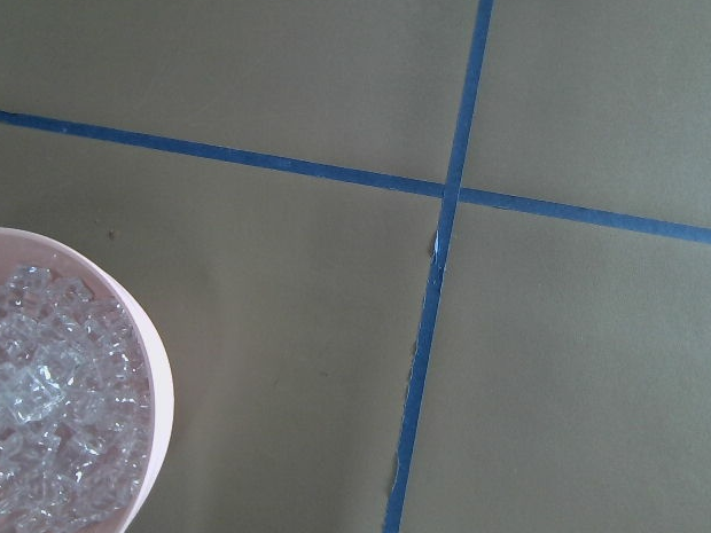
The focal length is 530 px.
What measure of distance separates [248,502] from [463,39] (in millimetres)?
357

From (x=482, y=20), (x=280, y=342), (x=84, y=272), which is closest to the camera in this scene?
(x=84, y=272)

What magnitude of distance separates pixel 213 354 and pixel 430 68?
0.256 meters

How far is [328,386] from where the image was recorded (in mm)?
357

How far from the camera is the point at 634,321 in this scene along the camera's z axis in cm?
35.2

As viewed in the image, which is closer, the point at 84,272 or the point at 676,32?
the point at 84,272

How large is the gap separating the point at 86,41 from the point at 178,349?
0.810ft

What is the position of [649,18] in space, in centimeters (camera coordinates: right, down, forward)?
(21.2, -17.9, 38.0)

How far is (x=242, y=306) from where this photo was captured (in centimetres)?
36.8

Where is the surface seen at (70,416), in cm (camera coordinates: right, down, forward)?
(-17.2, 9.1, 31.9)

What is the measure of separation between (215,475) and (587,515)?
0.795ft

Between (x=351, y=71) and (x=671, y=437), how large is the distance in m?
0.330

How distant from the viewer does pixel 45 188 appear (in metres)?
0.389

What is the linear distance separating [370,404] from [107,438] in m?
0.164

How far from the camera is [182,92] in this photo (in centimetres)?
39.3

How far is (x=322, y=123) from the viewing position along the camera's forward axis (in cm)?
38.4

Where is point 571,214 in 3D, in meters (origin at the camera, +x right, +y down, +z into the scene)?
(0.148, -0.035, 0.364)

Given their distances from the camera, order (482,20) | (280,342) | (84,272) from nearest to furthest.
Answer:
(84,272) < (280,342) < (482,20)

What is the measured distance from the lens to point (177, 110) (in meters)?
0.392

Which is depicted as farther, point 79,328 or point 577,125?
point 577,125

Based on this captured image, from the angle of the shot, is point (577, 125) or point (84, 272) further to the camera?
point (577, 125)

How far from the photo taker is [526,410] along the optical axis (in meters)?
0.348

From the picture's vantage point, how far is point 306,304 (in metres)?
0.366
